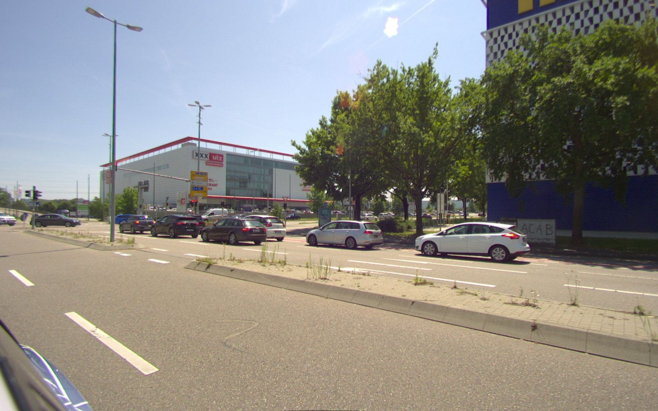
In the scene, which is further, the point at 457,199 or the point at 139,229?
the point at 457,199

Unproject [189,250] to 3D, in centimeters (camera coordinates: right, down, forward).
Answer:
(-568, 188, 1445)

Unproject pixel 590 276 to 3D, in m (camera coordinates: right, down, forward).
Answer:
(7.22, 1.91, 9.25)

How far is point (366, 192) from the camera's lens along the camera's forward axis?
34917mm

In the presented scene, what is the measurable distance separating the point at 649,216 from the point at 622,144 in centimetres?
1522

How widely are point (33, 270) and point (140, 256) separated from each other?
3.02m

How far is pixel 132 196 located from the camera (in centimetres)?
7573

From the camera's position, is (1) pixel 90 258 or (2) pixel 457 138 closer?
(1) pixel 90 258

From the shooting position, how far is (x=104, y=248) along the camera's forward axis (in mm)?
13659

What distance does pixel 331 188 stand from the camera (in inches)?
1564

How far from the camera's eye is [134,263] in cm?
1004

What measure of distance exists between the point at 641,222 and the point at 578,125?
1831 centimetres

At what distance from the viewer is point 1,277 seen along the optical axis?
7.97 m

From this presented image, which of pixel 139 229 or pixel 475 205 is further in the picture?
pixel 475 205

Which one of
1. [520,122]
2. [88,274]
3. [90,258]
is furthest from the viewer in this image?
[520,122]

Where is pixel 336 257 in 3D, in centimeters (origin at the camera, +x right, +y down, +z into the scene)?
(48, 195, 1282)

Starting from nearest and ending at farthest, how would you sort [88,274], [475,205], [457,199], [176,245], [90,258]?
[88,274]
[90,258]
[176,245]
[457,199]
[475,205]

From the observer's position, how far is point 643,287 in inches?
304

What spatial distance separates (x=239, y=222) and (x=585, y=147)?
64.4ft

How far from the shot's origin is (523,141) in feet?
62.6

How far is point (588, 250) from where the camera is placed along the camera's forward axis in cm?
1852

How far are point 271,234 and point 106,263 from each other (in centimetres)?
1167

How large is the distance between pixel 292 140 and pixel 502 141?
70.7 feet
